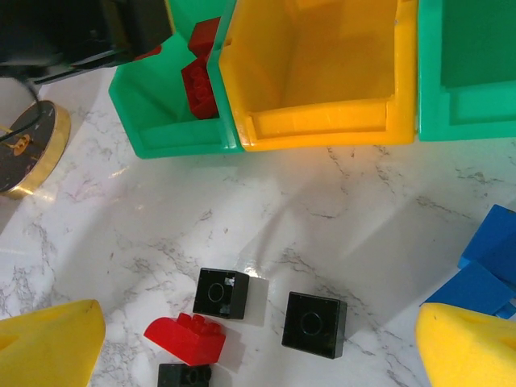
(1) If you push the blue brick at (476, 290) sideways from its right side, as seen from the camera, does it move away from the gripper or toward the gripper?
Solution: toward the gripper
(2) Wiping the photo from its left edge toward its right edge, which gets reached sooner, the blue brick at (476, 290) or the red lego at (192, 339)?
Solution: the red lego
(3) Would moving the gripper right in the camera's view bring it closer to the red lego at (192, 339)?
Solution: no
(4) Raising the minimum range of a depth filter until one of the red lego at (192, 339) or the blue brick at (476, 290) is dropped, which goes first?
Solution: the blue brick
